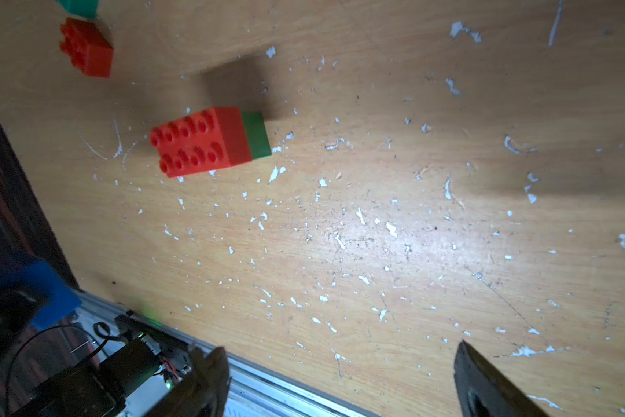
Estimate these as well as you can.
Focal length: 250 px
For a student exercise: find the displacement, in the gripper frame, from the fingertips to the small green brick near x=256, y=135. In cm, please. Count left and up and forward as positive. [+6, +6, +13]
